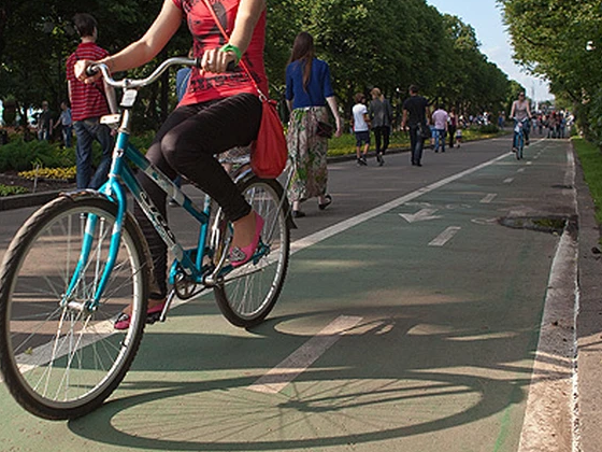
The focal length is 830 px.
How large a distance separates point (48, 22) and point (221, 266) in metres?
27.0

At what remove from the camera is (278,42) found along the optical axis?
43.7 metres

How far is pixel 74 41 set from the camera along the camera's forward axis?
3352 cm

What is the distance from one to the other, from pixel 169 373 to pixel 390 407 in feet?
3.28

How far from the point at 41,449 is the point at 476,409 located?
5.63 ft

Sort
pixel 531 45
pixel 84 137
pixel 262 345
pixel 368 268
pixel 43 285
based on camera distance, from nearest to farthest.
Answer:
pixel 43 285 → pixel 262 345 → pixel 368 268 → pixel 84 137 → pixel 531 45

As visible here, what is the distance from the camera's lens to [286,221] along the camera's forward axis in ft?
16.0

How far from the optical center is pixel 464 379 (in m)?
3.85

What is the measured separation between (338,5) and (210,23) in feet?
173

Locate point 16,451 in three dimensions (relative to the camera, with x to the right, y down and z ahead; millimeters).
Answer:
(-984, 779, 2861)

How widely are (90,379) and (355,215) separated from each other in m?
6.76

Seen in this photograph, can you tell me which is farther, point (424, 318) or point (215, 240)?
point (424, 318)

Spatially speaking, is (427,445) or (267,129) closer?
(427,445)

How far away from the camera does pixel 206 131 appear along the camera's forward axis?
3.58m

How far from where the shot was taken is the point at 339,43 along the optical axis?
5517cm

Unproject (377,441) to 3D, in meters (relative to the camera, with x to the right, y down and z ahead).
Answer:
(0.28, 0.78, 3.11)

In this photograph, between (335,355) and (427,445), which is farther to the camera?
(335,355)

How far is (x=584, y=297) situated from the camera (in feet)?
16.8

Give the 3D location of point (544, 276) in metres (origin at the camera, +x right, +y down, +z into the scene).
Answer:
(1.79, 0.36, 6.34)

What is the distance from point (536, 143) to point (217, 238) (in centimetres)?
5042

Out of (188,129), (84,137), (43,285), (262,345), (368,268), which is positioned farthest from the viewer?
(84,137)

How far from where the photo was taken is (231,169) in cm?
439

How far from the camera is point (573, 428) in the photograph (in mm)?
3225
